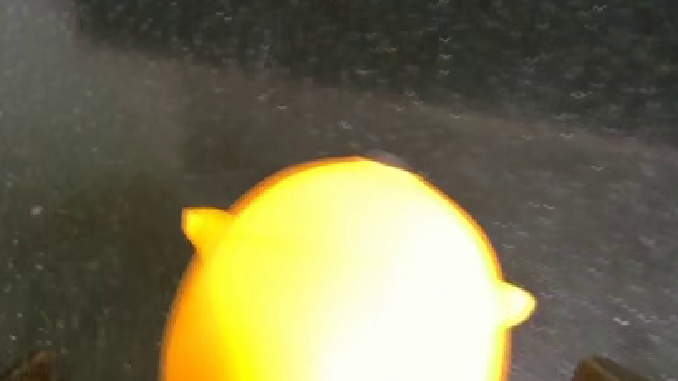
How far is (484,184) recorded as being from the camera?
23.1 centimetres

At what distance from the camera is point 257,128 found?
24.0 cm

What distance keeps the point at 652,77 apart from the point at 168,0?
0.224 meters

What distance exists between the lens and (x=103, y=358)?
202 millimetres

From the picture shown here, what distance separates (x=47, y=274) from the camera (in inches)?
8.42

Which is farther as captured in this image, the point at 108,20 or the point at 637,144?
the point at 108,20

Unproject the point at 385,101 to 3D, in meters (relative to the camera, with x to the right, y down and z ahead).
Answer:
(0.020, -0.039, 0.245)

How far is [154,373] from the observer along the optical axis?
0.201 meters

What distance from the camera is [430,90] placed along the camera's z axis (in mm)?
247

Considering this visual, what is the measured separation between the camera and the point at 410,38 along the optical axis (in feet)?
0.840

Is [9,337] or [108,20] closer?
[9,337]

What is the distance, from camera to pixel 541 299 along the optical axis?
21.5cm

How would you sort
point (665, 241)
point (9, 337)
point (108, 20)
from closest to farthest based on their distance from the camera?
point (9, 337) → point (665, 241) → point (108, 20)

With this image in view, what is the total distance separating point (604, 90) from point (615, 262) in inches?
3.00

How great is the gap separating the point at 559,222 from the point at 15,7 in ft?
0.910

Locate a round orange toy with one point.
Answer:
(330, 347)

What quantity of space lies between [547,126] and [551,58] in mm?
34

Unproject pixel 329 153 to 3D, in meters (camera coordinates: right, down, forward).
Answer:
(-0.005, -0.016, 0.236)
